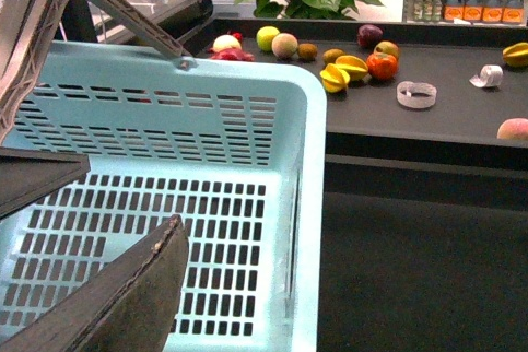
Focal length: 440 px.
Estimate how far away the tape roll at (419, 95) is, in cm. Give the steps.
Physical size: about 9.4 cm
Edge pixels: (397, 93), (435, 97)
Apparent size = sqrt((435 - 397)^2 + (97 - 93)^2) = 38 px
Distance = focal length * physical size / apparent size = 440 * 9.4 / 38 = 108.8 cm
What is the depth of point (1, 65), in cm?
24.3
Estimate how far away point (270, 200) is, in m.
0.504
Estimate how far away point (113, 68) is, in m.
0.372
